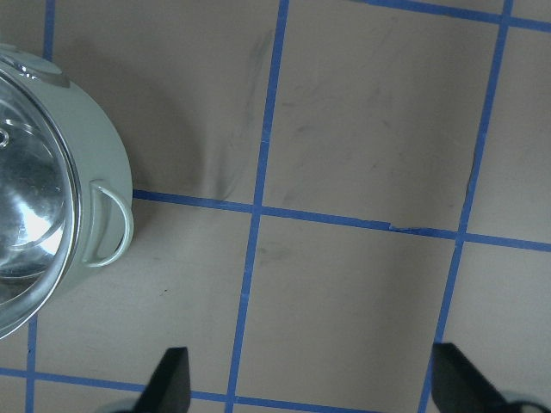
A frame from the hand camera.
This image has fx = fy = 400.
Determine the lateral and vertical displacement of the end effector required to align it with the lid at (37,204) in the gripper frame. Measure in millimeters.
left 260, then up 37

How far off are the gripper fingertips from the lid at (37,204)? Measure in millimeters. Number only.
366

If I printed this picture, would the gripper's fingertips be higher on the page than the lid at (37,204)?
no

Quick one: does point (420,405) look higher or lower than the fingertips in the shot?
lower

